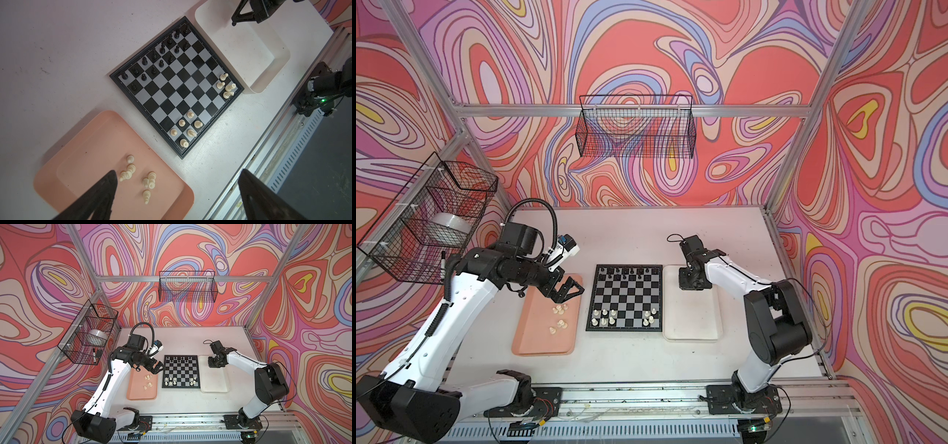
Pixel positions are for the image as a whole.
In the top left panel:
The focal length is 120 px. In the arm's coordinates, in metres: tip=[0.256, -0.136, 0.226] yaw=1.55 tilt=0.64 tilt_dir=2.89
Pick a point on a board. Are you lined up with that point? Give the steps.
Board: pixel (177, 87)
Going straight down, the gripper lands at: (160, 144)
Error right in the picture ≈ 0.038 m
Error up in the picture ≈ 0.131 m
Picture right, in the arm's axes = (cos(yaw), sin(yaw)) = (cos(1.55), sin(1.55)) = (0.021, 1.000)
Picture up, in the arm's axes = (-sin(yaw), cos(yaw)) = (-1.000, 0.021)
Move = error right × picture right + error up × picture up = 0.038 × (0.021, 1.000) + 0.131 × (-1.000, 0.021) = (-0.130, 0.041) m
Goal = tip + move = (0.256, -0.136) + (-0.130, 0.041) = (0.126, -0.095) m
Length of the move = √((-0.130)² + 0.041²) = 0.136 m
Lined up (within 0.02 m)? 0.136 ≥ 0.02, so no
